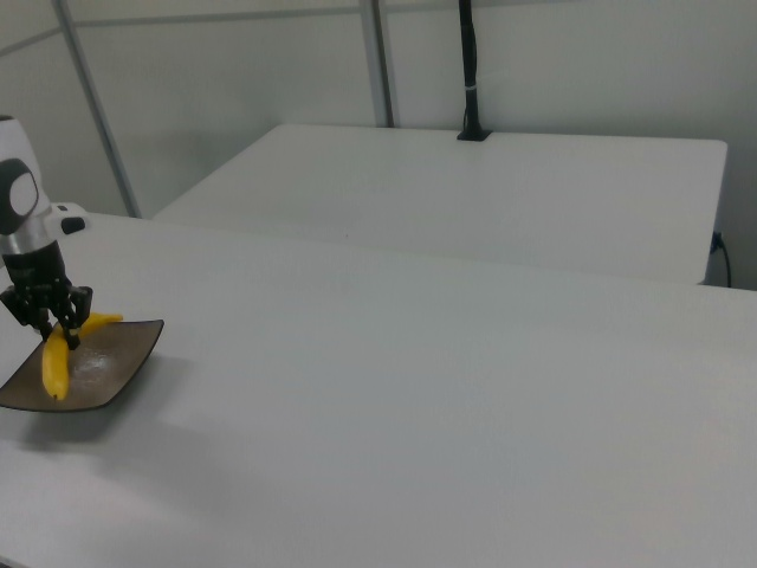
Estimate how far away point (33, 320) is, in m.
1.081
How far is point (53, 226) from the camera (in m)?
1.003
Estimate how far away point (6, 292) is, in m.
1.070
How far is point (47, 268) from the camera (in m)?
1.019
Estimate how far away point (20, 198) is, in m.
0.898
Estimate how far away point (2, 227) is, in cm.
88.2
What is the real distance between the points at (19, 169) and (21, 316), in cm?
27.3
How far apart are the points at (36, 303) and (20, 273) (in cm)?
6.8
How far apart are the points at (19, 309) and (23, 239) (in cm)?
15.0
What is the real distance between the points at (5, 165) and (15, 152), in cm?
4.4
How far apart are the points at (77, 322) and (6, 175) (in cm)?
27.2
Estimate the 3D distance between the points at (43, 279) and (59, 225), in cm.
8.2
